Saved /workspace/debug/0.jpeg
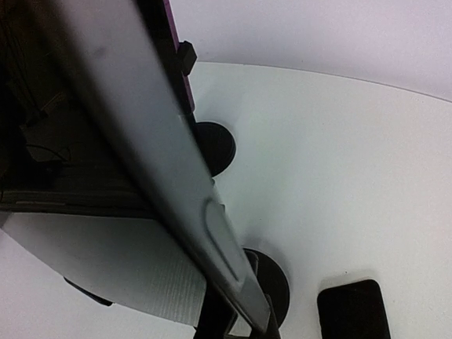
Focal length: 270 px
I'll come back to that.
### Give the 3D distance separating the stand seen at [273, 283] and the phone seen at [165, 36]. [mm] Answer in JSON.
{"value_mm": 263}

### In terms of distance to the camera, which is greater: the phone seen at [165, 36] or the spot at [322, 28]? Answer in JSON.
{"value": "spot at [322, 28]"}

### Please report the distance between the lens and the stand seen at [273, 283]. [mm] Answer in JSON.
{"value_mm": 265}

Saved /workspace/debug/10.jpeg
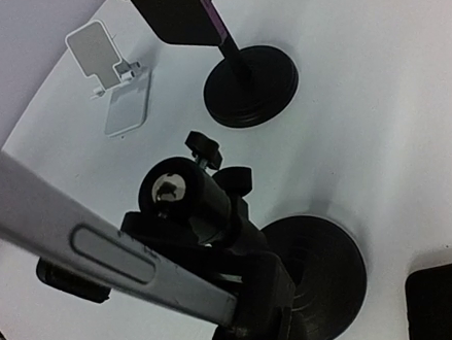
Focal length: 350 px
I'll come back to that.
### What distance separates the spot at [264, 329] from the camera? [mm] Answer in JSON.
{"value_mm": 83}

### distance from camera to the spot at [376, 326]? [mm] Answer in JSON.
{"value_mm": 238}

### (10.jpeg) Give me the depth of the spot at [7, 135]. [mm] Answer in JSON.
{"value_mm": 635}

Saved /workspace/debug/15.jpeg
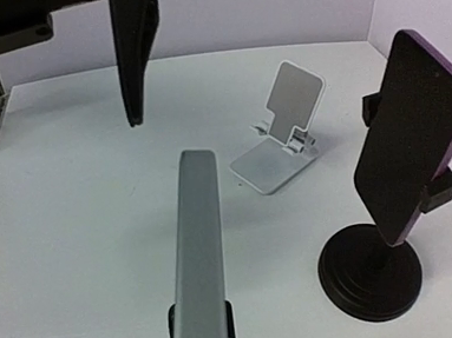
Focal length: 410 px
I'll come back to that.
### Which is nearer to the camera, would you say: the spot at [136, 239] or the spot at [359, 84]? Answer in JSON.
{"value": "spot at [136, 239]"}

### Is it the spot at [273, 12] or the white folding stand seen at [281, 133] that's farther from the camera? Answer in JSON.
{"value": "spot at [273, 12]"}

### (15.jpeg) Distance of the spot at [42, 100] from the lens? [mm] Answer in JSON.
{"value_mm": 623}

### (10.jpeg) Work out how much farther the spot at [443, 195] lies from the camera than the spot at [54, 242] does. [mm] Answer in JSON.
{"value_mm": 213}

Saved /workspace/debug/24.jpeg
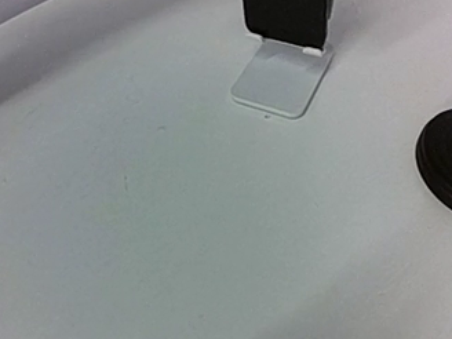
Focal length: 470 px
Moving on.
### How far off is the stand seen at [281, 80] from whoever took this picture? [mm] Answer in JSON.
{"value_mm": 416}

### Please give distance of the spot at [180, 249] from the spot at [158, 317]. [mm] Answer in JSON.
{"value_mm": 51}

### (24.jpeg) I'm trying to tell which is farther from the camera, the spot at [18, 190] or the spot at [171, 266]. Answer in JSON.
{"value": "spot at [18, 190]"}

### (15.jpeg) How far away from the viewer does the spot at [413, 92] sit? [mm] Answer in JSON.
{"value_mm": 220}

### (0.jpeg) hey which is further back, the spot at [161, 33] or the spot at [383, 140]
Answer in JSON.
{"value": "spot at [383, 140]"}

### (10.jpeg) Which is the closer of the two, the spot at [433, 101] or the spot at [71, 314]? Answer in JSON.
{"value": "spot at [433, 101]"}

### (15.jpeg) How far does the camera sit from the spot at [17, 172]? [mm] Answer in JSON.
{"value_mm": 499}

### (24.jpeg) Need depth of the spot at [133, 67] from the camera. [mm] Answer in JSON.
{"value_mm": 444}

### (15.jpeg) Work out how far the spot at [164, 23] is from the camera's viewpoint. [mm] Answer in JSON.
{"value_mm": 689}

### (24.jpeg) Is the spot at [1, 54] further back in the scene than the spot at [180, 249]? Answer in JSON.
{"value": true}

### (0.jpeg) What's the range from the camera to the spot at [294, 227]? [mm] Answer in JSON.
{"value_mm": 313}

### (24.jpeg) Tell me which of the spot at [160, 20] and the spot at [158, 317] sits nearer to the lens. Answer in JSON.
{"value": "spot at [158, 317]"}

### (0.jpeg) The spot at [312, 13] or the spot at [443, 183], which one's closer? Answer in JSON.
{"value": "spot at [443, 183]"}

